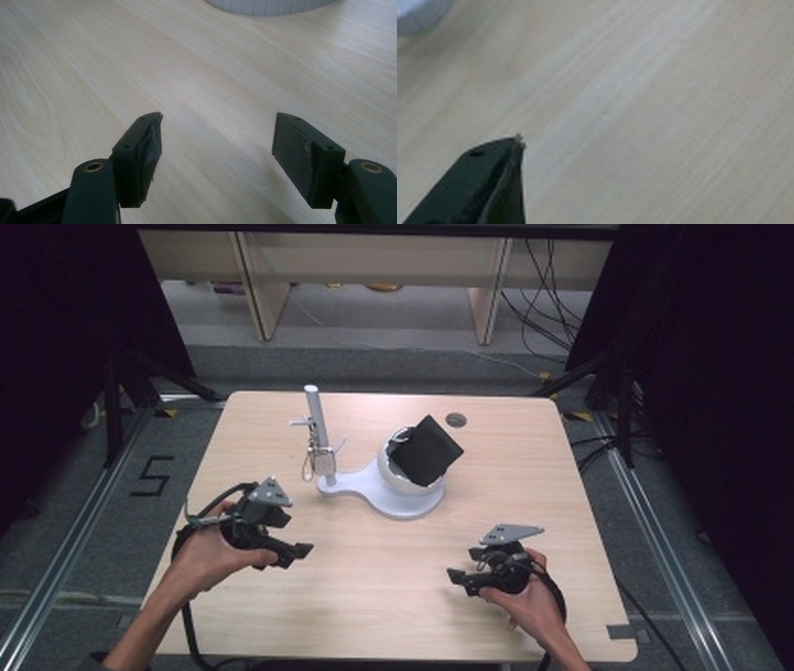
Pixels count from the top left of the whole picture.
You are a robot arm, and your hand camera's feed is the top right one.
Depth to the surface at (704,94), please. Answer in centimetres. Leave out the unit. 24.3
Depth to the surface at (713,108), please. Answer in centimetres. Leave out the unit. 24.0
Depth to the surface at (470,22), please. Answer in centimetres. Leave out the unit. 26.3
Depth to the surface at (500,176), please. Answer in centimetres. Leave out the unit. 9.1
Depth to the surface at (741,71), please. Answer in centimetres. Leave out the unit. 24.6
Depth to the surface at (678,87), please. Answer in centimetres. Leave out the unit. 24.5
